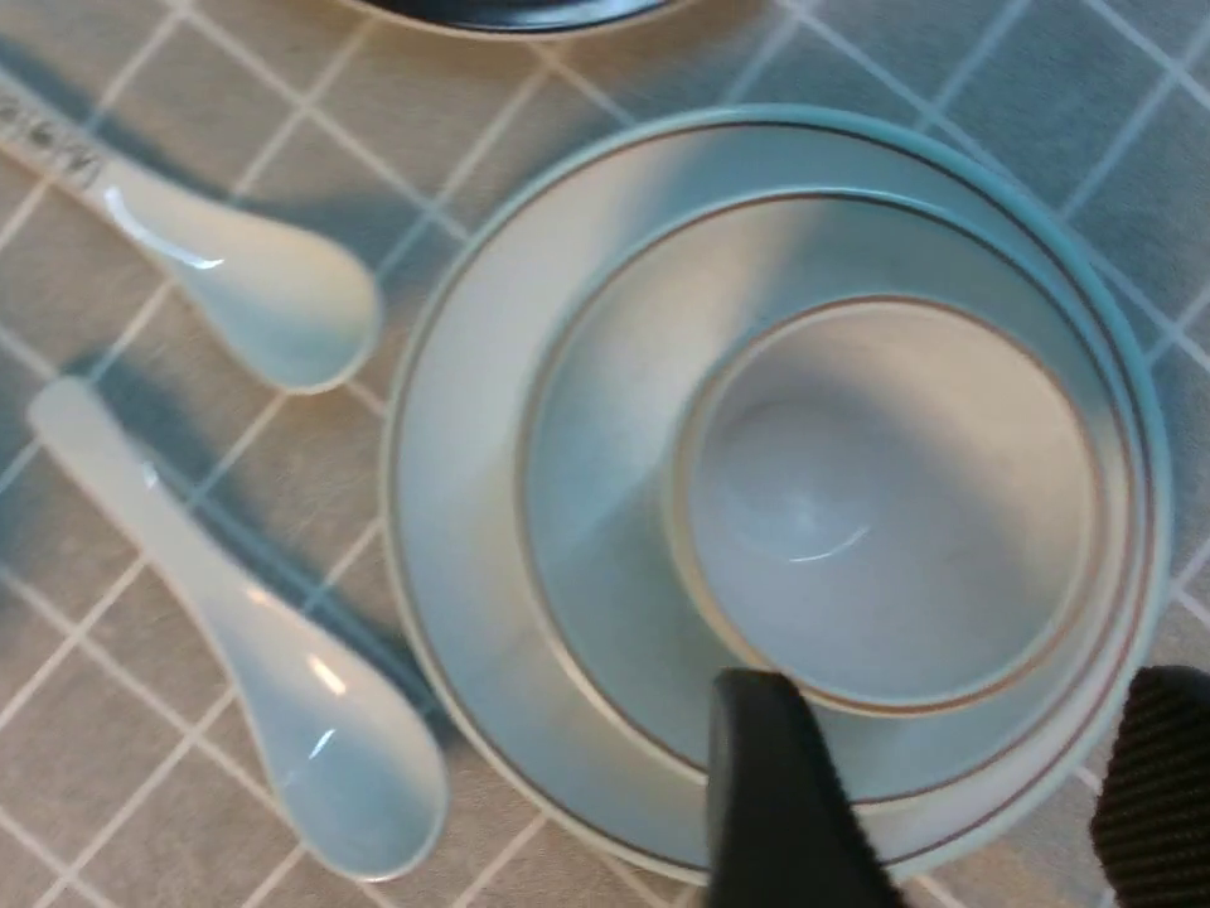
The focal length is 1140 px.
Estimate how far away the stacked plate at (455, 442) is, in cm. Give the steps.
Real size ≈ 18.1 cm
Edges: (386, 497), (1171, 487)
Apparent size = √((1171 - 386)² + (497 - 487)²) = 785 px
Depth = focal length × real size / apparent size = 1140 × 18.1 / 785 = 26.3 cm
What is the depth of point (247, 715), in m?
0.275
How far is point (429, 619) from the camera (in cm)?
26.1
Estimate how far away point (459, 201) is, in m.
0.269
